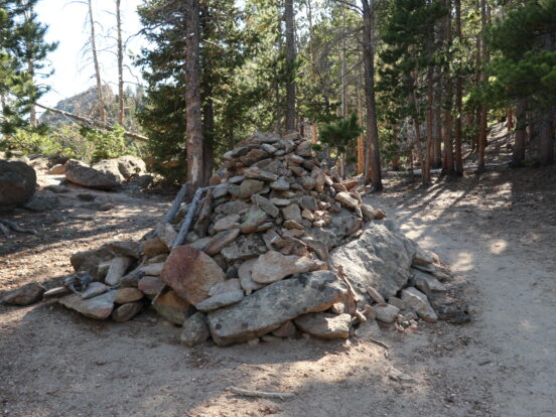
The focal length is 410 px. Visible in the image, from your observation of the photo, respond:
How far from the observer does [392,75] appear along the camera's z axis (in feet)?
57.8

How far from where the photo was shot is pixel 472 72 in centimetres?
1600

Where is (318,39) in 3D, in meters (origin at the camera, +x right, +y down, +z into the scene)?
(2.26, -9.29, 22.33)

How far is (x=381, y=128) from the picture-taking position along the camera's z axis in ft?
99.3

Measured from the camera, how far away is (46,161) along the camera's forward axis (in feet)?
73.8

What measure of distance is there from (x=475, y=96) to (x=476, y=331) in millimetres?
5973

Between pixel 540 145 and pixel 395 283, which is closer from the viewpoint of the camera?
pixel 395 283

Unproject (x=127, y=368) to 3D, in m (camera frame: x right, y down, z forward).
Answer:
(-1.74, 1.85, 4.77)

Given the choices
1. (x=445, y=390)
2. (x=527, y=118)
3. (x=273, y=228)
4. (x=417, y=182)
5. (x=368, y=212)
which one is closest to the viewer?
(x=445, y=390)

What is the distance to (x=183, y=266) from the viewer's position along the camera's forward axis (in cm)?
573

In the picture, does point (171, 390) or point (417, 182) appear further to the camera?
point (417, 182)

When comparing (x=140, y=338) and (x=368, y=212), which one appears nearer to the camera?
(x=140, y=338)

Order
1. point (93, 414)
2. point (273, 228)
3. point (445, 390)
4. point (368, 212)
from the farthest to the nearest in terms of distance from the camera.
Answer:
point (368, 212) → point (273, 228) → point (445, 390) → point (93, 414)

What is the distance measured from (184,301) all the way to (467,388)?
3.72m

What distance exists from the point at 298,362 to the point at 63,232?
8560 millimetres

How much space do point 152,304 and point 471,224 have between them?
9.14 meters

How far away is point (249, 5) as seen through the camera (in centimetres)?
1350

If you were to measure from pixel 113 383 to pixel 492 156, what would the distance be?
80.7 ft

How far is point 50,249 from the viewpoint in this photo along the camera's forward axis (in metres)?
9.35

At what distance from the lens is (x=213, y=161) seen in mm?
17119

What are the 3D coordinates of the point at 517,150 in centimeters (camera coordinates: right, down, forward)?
(1057, -256, 1767)

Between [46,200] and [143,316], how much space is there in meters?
9.41

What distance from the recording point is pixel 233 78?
1533 cm
